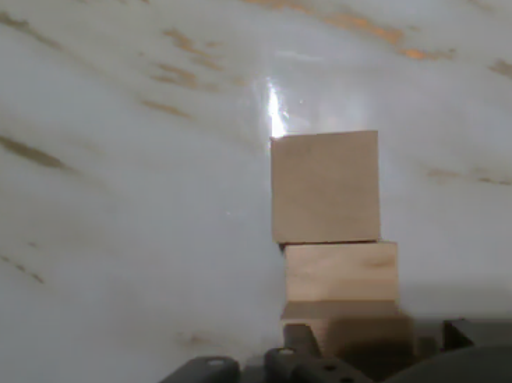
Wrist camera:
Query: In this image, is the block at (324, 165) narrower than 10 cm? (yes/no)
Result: Yes.
